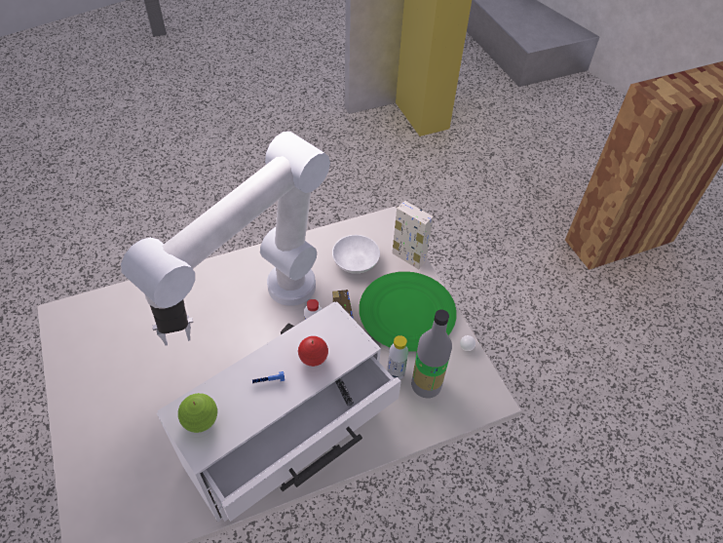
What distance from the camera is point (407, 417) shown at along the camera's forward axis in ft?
4.919

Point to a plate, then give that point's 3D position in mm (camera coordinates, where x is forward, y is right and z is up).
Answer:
(403, 307), at (1697, 115, -98)

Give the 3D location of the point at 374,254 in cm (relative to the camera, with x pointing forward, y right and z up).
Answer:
(178.6, 3.8, 4.7)

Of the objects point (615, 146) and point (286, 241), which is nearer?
point (286, 241)

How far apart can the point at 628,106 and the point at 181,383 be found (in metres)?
1.765

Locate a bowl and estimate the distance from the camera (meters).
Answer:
(356, 253), 1.812 meters

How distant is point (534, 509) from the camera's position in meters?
2.056

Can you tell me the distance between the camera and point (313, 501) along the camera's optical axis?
2050 mm

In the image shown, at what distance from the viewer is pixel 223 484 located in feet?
3.935

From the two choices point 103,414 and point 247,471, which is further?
point 103,414

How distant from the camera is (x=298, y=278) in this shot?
1620 mm

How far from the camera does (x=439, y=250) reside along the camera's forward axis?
275.0cm

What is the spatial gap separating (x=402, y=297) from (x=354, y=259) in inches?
7.47

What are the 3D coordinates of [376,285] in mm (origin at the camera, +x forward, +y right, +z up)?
(1732, 42, -38)

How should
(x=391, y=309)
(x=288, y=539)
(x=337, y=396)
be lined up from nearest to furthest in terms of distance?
1. (x=337, y=396)
2. (x=391, y=309)
3. (x=288, y=539)

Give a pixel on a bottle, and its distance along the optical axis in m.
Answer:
[432, 358], 1.389 m

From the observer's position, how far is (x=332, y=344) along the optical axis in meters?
1.303

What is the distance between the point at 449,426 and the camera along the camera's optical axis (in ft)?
4.883

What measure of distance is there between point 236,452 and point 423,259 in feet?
2.591

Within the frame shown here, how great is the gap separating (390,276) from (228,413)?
69.8cm
